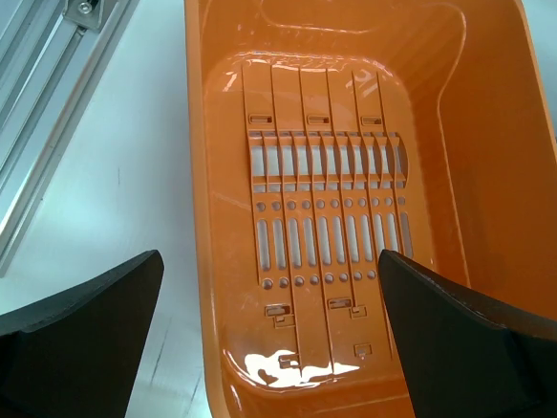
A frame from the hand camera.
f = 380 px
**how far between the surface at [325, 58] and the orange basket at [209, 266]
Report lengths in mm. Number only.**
306

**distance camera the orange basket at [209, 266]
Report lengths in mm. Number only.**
205

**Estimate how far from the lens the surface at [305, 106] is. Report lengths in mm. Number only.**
408

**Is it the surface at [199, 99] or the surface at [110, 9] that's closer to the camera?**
surface at [199, 99]

